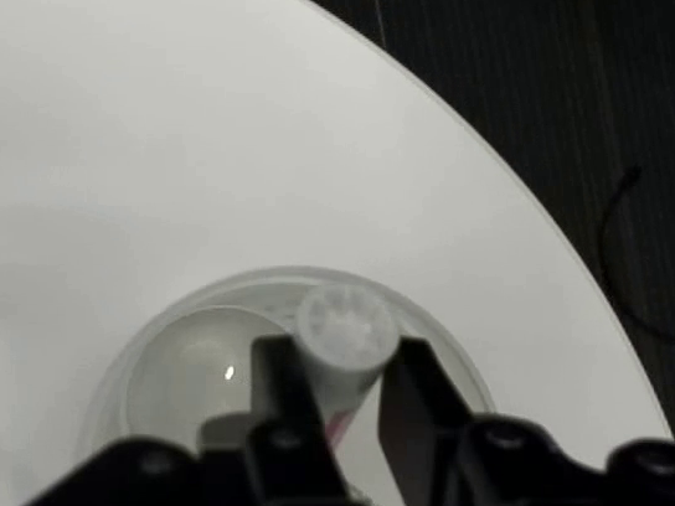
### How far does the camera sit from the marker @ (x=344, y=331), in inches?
Roughly 6 in

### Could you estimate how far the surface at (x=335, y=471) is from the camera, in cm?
Roughly 12 cm

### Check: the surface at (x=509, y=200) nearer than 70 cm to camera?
Yes

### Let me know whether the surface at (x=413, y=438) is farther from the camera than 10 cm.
Yes

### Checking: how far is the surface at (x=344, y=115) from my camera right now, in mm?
Roughly 305 mm

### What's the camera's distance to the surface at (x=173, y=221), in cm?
Roughly 29 cm

